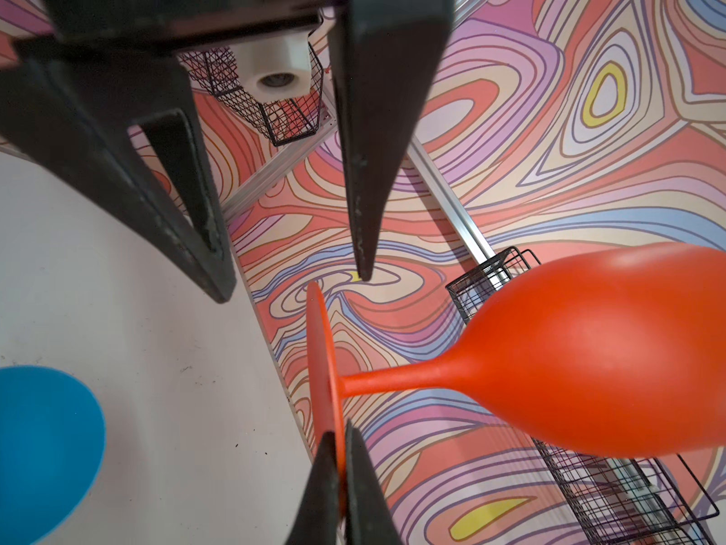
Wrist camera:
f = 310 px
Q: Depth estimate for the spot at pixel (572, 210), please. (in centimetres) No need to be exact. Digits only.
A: 54
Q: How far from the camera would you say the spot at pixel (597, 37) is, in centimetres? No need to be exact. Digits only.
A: 56
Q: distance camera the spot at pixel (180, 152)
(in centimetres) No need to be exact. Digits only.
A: 10
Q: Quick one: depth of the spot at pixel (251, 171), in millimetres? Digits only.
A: 694
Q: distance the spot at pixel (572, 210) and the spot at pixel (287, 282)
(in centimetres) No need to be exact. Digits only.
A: 55
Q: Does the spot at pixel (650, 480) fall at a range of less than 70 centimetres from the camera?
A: Yes
